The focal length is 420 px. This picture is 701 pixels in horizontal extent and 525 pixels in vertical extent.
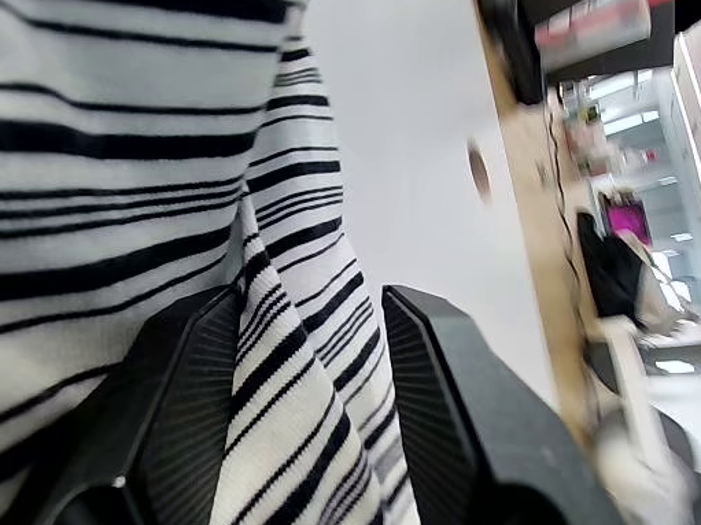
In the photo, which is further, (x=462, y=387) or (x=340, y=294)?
(x=340, y=294)

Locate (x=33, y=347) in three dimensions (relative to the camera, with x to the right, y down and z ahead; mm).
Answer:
(-51, 14, 63)

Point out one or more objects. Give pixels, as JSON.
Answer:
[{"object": "T-shirt", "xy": [87, 81]}]

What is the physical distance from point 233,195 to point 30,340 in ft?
0.17

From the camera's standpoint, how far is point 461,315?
79 millimetres

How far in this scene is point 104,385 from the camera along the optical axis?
0.06 meters

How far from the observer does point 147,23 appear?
0.08m

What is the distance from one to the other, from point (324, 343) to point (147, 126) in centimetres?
6.7

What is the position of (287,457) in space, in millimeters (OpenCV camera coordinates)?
(-15, 45, 94)

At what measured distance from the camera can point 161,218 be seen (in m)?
0.08

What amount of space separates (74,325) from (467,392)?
0.07m

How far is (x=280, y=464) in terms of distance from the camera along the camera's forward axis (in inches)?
3.64

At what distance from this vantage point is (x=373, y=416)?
0.12 meters

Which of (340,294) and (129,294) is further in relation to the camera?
(340,294)

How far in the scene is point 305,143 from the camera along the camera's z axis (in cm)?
12.5

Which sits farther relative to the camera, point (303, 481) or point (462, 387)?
point (303, 481)

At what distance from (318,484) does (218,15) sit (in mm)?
108

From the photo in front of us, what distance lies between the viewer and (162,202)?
8.5 cm
